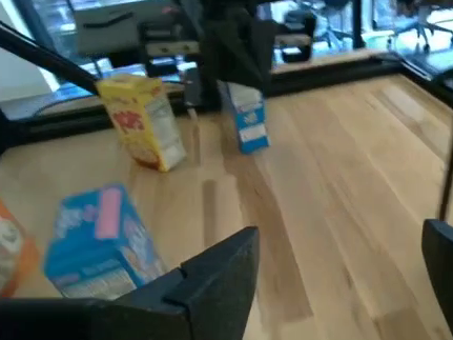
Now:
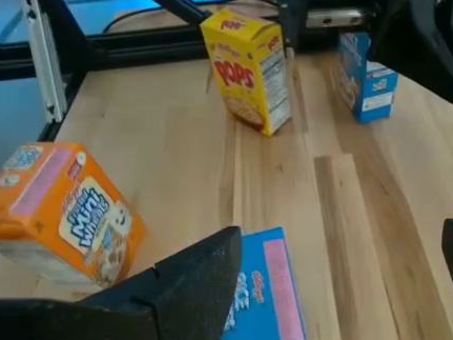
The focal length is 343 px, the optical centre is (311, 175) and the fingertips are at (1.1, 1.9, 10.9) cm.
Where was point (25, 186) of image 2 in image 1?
out of view
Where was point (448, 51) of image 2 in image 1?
[248, 56]
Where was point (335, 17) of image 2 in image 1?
[171, 47]
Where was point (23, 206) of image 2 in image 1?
out of view
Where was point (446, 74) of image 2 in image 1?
[247, 70]
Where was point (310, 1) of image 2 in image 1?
[147, 38]
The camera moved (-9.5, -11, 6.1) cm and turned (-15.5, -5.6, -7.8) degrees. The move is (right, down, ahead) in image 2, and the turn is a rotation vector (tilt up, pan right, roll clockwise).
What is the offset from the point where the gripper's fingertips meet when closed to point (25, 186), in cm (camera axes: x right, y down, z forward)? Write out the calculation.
In image 1: out of view, so can't triangulate
Depth ≈ 21.8 cm
Right of the camera ≈ -18.5 cm
Down from the camera ≈ 0.7 cm
Offset = (right, down, depth) − fingertips = (-18.5, 0.7, 21.8) − (1.1, 1.9, 10.9) = (-19.6, -1.2, 10.9) cm
Would closing now pinch that exact spot? no
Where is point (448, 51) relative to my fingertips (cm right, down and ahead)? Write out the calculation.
In image 1: (248, 56)
Lens distortion: small
Corrected for the turn = (248, 56) rotated by (15.5, 5.6, 7.8) degrees = (301, -66)
Disparity in x = 301 − 448 = -147 px
Pixels from centre = 301 − 311 = -10 px
Depth = (focal length × move right − pixels from centre × move ahead) / disparity = (343 × (-9.5) − (-10) × 6.1) / (-147) = (-3258.5 − (-61)) / (-147) = -3197.5 / (-147) = 21.8 cm
Right of the camera ≈ 8.8 cm
Down from the camera ≈ -8.0 cm
Offset = (right, down, depth) − fingertips = (8.8, -8.0, 21.8) − (1.1, 1.9, 10.9) = (7.7, -9.9, 10.9) cm
Would closing now pinch that exact spot? no
